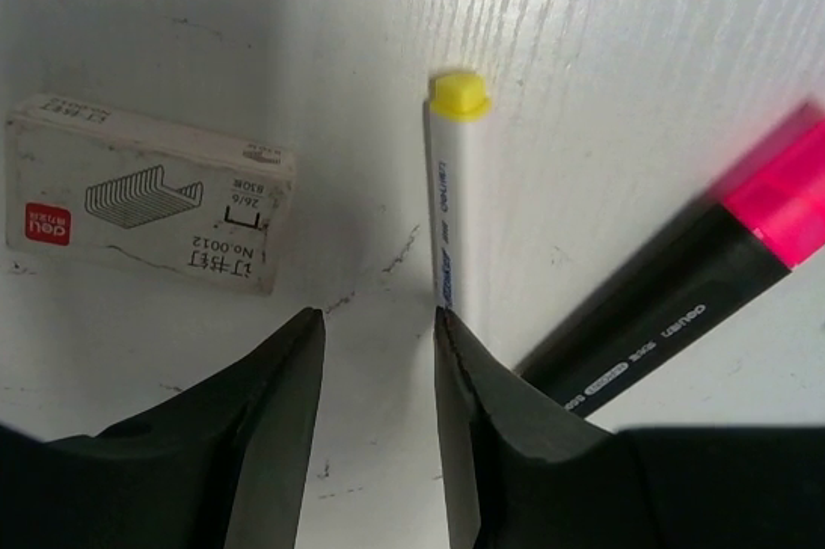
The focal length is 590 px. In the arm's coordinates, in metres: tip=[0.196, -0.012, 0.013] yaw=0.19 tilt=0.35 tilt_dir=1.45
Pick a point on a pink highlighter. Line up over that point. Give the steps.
Pink highlighter: at (821, 183)
Spot straight below the gripper: (374, 301)
Offset right in the image: about 0.101 m
Offset up in the image: about 0.038 m
Image right, in the arm's axes = (cos(yaw), sin(yaw)) = (cos(0.19), sin(0.19)) = (0.982, 0.189)
Image up, in the arm's axes = (-sin(yaw), cos(yaw)) = (-0.189, 0.982)
Move = offset right * image right + offset up * image up = 0.101 * (0.982, 0.189) + 0.038 * (-0.189, 0.982) = (0.092, 0.056) m
New position = tip + move = (0.196, -0.012) + (0.092, 0.056) = (0.288, 0.044) m
Distance to move = sqrt(0.092^2 + 0.056^2) = 0.108 m
Lined up before the move (within 0.02 m)? 0.108 >= 0.02, so no
